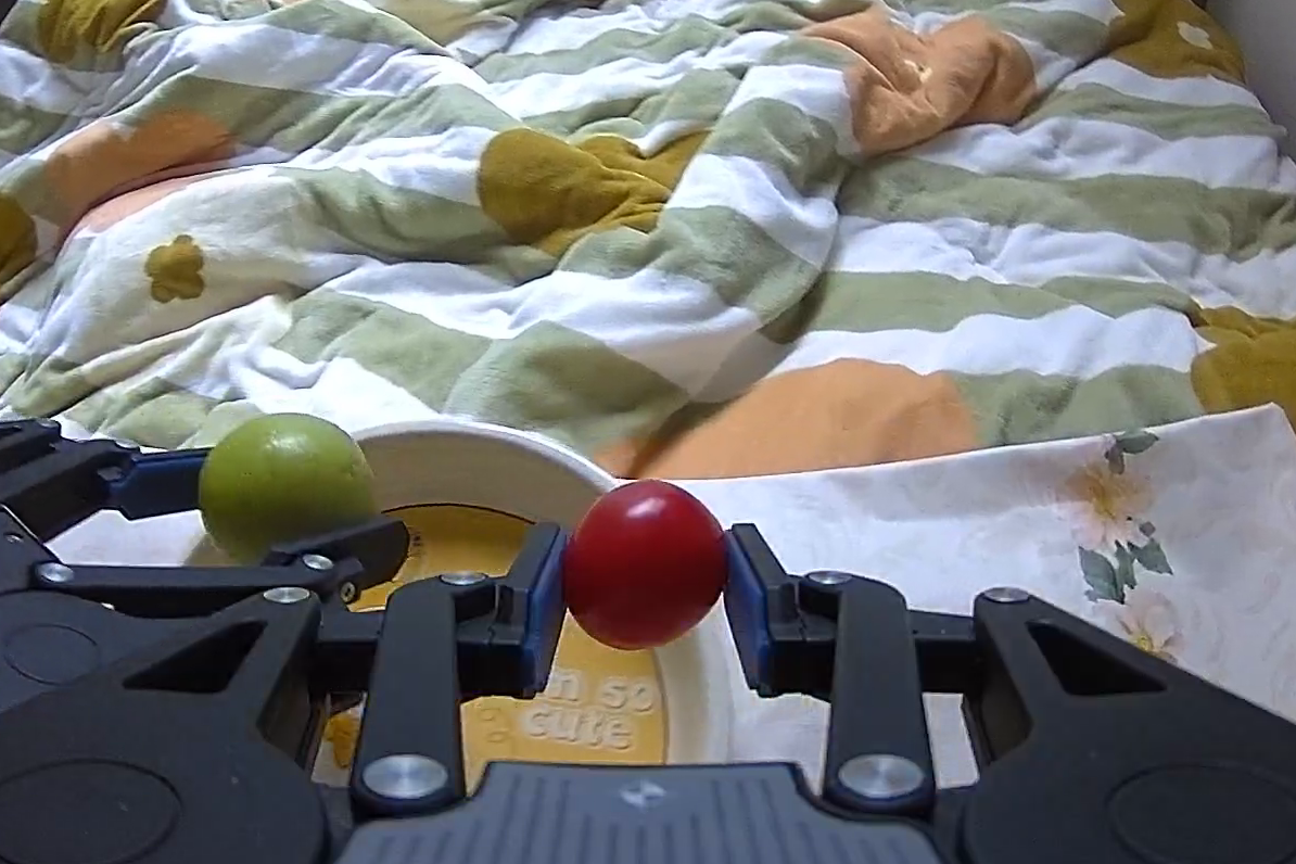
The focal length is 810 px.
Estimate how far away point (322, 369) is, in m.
0.567
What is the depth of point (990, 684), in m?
0.078
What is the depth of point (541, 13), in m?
0.886
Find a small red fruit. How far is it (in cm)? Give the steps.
Position in the image: (646, 563)
Endpoints: (582, 627), (704, 505)
Size in the image = √((704 − 582)² + (627 − 505)²) = 173 px
Physical size ≈ 2.9 cm
Distance from the camera = focal length × physical size ÷ size in the image = 810 × 2.9 ÷ 173 = 13.6 cm
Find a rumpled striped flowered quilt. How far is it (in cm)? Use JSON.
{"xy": [630, 173], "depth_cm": 62.4}
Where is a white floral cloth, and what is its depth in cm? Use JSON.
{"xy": [1009, 509], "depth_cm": 25.9}
